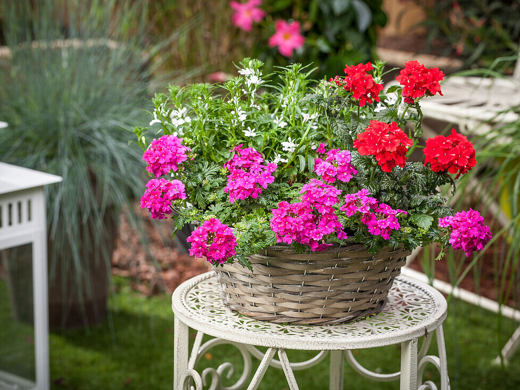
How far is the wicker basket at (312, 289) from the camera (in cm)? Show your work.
Endpoints: (214, 270), (405, 264)
True size ~ 25.3 cm
Size in pixels = sqrt((405 - 214)**2 + (270 - 264)**2) = 191 px
Focal length ~ 1320 px
Distance from the camera = focal length * true size / size in pixels = 1320 * 25.3 / 191 = 174.8 cm
